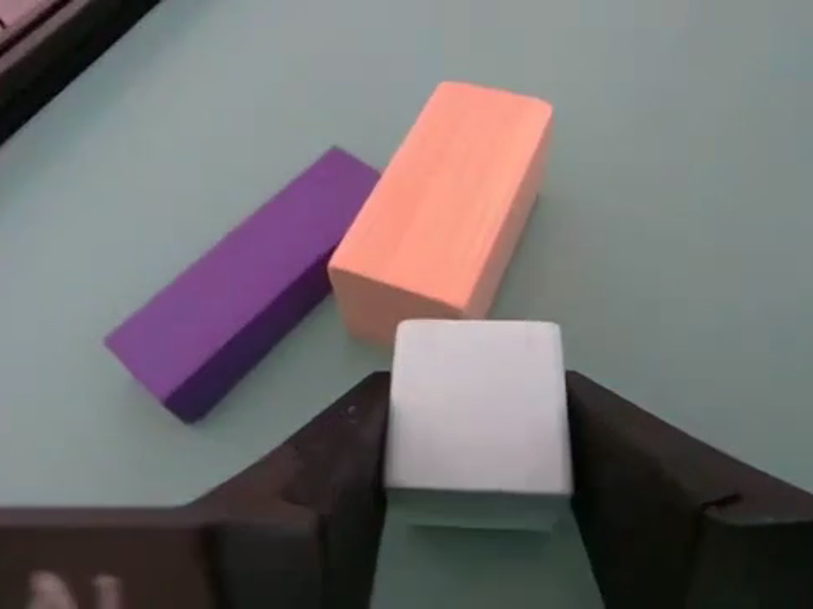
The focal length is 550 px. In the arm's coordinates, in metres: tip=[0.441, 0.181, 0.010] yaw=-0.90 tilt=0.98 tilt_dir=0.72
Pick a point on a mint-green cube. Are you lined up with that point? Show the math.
Mint-green cube: at (480, 398)
Spot straight below the gripper: (471, 405)
Error right in the picture ≈ 0.001 m
Error up in the picture ≈ -0.006 m
Picture right, in the arm's axes = (cos(yaw), sin(yaw)) = (cos(-0.90), sin(-0.90)) = (0.622, -0.783)
Picture up, in the arm's axes = (-sin(yaw), cos(yaw)) = (0.783, 0.622)
Move = error right × picture right + error up × picture up = 0.001 × (0.622, -0.783) + (-0.006) × (0.783, 0.622) = (-0.004, -0.005) m
New position = tip + move = (0.441, 0.181) + (-0.004, -0.005) = (0.437, 0.176) m
Distance to move = √((-0.004)² + (-0.005)²) = 0.006 m
Lined up (within 0.02 m)? 0.006 < 0.02, so yes
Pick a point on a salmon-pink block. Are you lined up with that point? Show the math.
Salmon-pink block: at (442, 195)
Spot straight below the gripper: (471, 405)
Error right in the picture ≈ -0.003 m
Error up in the picture ≈ 0.039 m
Picture right, in the arm's axes = (cos(yaw), sin(yaw)) = (cos(-0.90), sin(-0.90)) = (0.622, -0.783)
Picture up, in the arm's axes = (-sin(yaw), cos(yaw)) = (0.783, 0.622)
Move = error right × picture right + error up × picture up = -0.003 × (0.622, -0.783) + 0.039 × (0.783, 0.622) = (0.029, 0.027) m
New position = tip + move = (0.441, 0.181) + (0.029, 0.027) = (0.470, 0.208) m
Distance to move = √(0.029² + 0.027²) = 0.040 m
Lined up (within 0.02 m)? 0.040 ≥ 0.02, so no
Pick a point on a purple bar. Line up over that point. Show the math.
Purple bar: at (244, 279)
Spot straight below the gripper: (471, 405)
Error right in the picture ≈ -0.050 m
Error up in the picture ≈ 0.031 m
Picture right, in the arm's axes = (cos(yaw), sin(yaw)) = (cos(-0.90), sin(-0.90)) = (0.622, -0.783)
Picture up, in the arm's axes = (-sin(yaw), cos(yaw)) = (0.783, 0.622)
Move = error right × picture right + error up × picture up = -0.050 × (0.622, -0.783) + 0.031 × (0.783, 0.622) = (-0.007, 0.058) m
New position = tip + move = (0.441, 0.181) + (-0.007, 0.058) = (0.434, 0.239) m
Distance to move = √((-0.007)² + 0.058²) = 0.058 m
Lined up to begin with (within 0.02 m)? 0.058 ≥ 0.02, so no
